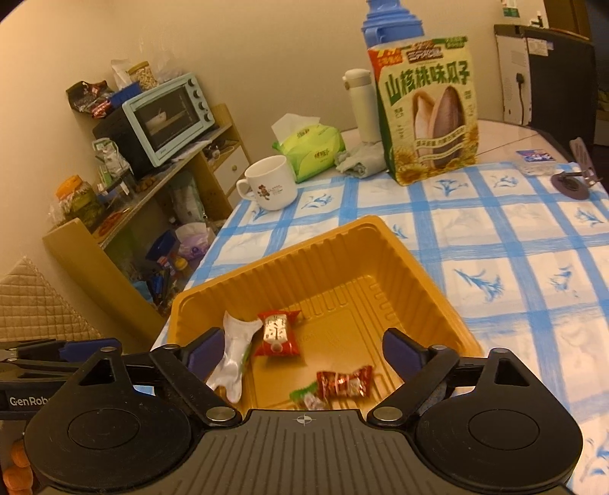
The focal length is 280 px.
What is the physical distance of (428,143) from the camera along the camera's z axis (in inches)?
16.32

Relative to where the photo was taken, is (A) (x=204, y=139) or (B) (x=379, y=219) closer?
(B) (x=379, y=219)

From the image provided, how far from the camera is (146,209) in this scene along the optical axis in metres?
1.176

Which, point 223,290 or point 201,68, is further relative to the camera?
point 201,68

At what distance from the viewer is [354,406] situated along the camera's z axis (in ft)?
0.773

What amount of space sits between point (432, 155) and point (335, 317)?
330 mm

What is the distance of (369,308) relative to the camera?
0.311 metres

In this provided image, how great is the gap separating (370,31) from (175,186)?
1016 millimetres

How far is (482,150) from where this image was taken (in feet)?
1.579

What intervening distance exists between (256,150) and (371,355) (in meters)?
1.254

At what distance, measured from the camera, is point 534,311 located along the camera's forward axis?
23.0cm

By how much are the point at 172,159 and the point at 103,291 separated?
55.6cm

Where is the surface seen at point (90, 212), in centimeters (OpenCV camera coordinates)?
(-73.9, -17.6, 77.9)

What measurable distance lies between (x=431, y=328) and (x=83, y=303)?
114.7 centimetres

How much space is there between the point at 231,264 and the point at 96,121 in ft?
3.510

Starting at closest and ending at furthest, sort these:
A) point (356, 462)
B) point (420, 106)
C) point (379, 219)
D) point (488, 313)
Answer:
point (356, 462) → point (488, 313) → point (379, 219) → point (420, 106)

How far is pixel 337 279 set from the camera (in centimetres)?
34.4

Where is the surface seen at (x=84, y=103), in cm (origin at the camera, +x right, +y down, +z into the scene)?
(-91.7, -66.9, 78.5)

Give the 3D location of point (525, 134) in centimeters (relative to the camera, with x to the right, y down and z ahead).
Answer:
(55.0, -31.7, 48.7)

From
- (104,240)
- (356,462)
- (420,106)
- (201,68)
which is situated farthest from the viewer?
(201,68)

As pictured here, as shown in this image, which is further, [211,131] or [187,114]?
[211,131]

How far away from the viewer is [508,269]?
0.279 m

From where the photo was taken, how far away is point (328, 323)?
1.032 feet
